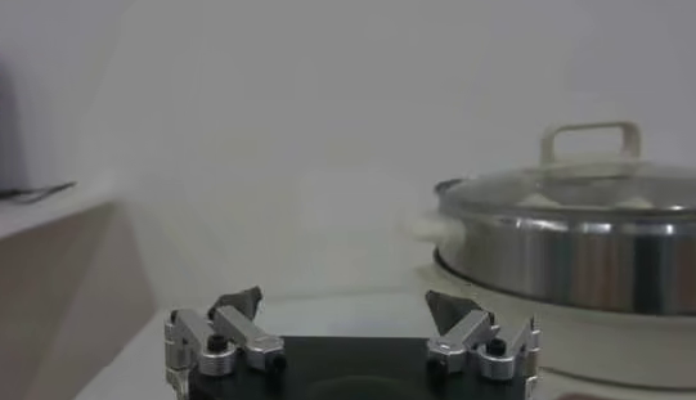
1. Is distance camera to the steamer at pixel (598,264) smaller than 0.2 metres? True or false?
False
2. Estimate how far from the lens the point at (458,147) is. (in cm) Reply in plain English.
The point at (458,147) appears at a camera distance of 72.1 centimetres.
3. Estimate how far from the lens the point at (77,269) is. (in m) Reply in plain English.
The camera is separated from the point at (77,269) by 0.731 metres.
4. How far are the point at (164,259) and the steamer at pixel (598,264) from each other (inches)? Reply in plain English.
The point at (164,259) and the steamer at pixel (598,264) are 26.1 inches apart.
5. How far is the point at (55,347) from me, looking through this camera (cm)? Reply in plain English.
From the lens, the point at (55,347) is about 75.4 centimetres away.
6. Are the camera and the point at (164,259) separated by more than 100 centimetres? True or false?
False
